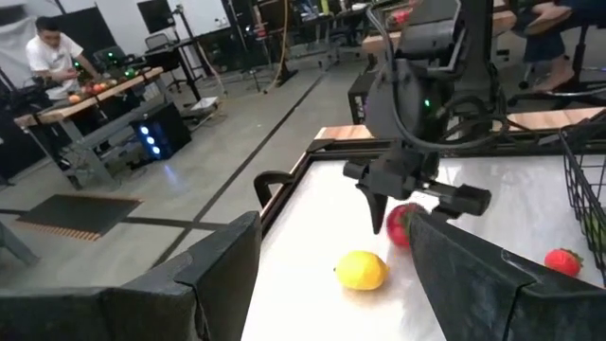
Weighing the spot at column 286, row 66 against the spot at column 58, row 77 for camera distance, the nearer is the spot at column 58, row 77.
Depth comparison of the spot at column 110, row 171 and the spot at column 404, row 68: the farther is the spot at column 110, row 171.
Taking depth into account, the spot at column 404, row 68 and the spot at column 286, row 66 are 5.43 m apart.
Between the spot at column 514, row 123 and the spot at column 162, row 246, the one lying at greater depth is the spot at column 162, row 246.
The scene depth at the spot at column 94, row 104 is 2.94 m.
distance from the spot at column 110, row 171 to the spot at column 94, row 104 is roughly 0.79 m
